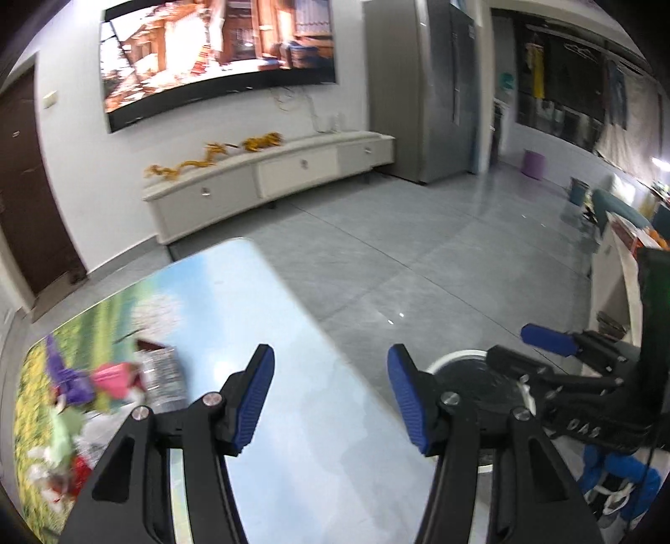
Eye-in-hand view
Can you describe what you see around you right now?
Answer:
I'm looking across a home living area with a shiny grey tiled floor, where a wall-mounted TV hangs above a long, low cabinet and a tall grey refrigerator stands beside it. In front of me is a table with a colourful nature-print cover and a pile of mixed items on its left side. Black gripper jaws with blue pads reach into view, and clothes are hanging in an area at the back right.
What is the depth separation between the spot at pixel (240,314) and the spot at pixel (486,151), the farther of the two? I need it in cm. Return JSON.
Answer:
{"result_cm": 186.4}
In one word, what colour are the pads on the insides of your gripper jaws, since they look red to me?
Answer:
Blue
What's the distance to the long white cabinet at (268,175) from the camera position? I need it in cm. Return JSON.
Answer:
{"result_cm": 138.5}
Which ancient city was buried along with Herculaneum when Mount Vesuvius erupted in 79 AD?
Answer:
The city of Pompeii was buried in that eruption.
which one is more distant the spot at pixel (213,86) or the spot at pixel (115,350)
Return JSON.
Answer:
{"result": "spot at pixel (213,86)"}
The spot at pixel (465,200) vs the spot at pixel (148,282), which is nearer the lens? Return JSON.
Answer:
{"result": "spot at pixel (148,282)"}
